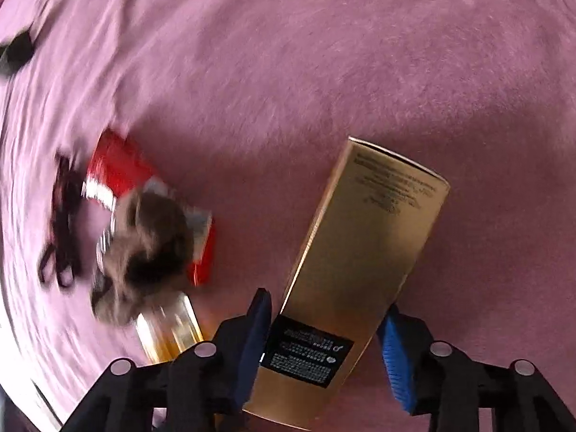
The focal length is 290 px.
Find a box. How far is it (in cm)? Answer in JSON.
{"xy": [379, 207], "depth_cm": 9.3}
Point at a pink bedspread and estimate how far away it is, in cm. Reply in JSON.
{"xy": [236, 36], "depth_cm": 12.5}
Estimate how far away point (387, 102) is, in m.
0.12
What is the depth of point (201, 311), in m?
0.15
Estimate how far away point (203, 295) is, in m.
0.14
